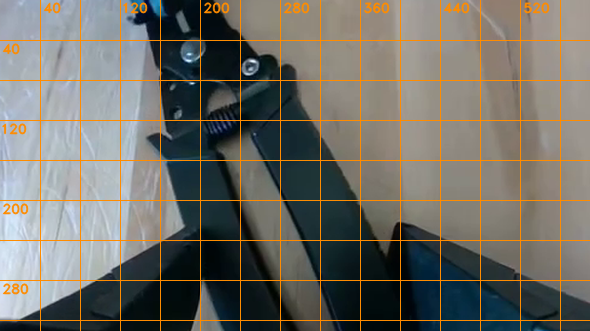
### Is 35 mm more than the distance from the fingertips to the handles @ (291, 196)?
Yep.

